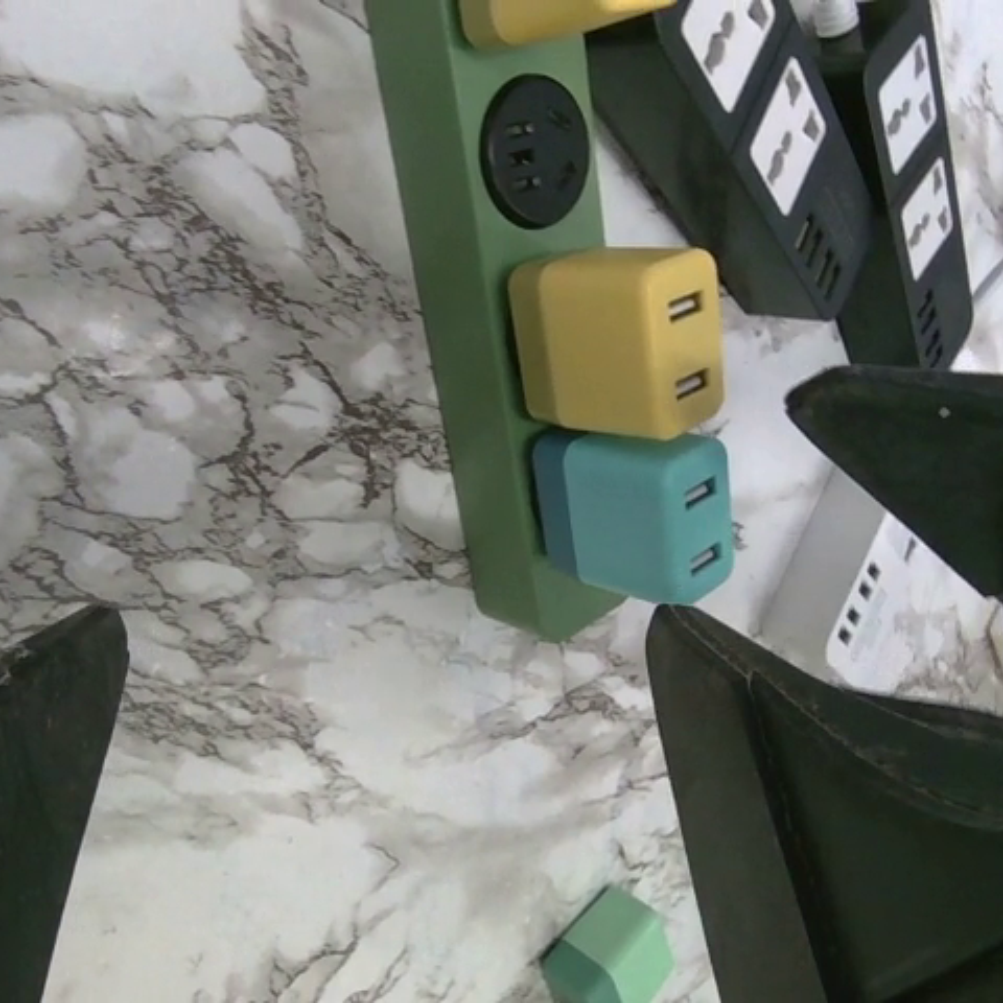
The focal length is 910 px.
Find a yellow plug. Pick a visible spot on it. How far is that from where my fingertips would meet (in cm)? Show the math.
Where the fingertips would meet: at (390, 627), depth: about 14.9 cm
Yellow plug: at (613, 304), depth: about 19.9 cm
Ahead = object depth - fingertip depth = 19.9 - 14.9 = 5.0 cm
Right of the fingertips: about 4.7 cm
Down from the fingertips: about -6.5 cm
Total distance = sqrt(ahead^2 + right^2 + down^2) = sqrt(5.0^2 + 4.7^2 + (-6.5)^2) = 9.5 cm
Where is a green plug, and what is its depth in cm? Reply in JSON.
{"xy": [607, 962], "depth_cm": 33.8}
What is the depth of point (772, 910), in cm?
10.0
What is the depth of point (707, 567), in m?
0.226
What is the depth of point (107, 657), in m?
0.140
